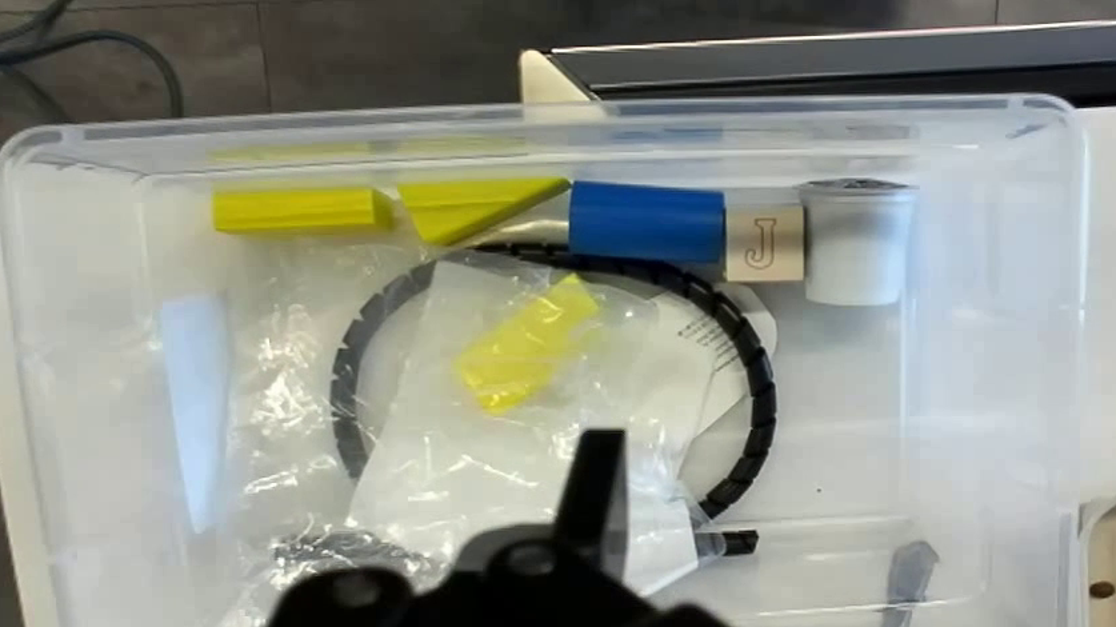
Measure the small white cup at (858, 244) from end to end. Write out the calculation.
Physical span ≈ 5.2 cm
Edges: (858, 179), (858, 306)
Apparent span = 306 − 179 = 127 px
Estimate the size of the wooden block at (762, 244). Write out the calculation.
Physical span ≈ 3.1 cm
Edges: (727, 244), (803, 244)
Apparent span = 803 − 727 = 76 px
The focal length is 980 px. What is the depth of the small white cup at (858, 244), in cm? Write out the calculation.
Depth = focal length × physical span ÷ apparent span = 980 × 5.2 ÷ 127 = 40.1 cm
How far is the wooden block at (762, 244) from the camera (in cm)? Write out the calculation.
Depth = focal length × physical span ÷ apparent span = 980 × 3.1 ÷ 76 = 40.0 cm
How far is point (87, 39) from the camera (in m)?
1.249
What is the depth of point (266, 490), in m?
0.409
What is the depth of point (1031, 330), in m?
0.413
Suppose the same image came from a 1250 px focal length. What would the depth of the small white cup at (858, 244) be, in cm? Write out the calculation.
Depth = focal length × physical span ÷ apparent span = 1250 × 5.2 ÷ 127 = 51.2 cm
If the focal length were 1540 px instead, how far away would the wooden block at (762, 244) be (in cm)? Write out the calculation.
Depth = focal length × physical span ÷ apparent span = 1540 × 3.1 ÷ 76 = 62.8 cm
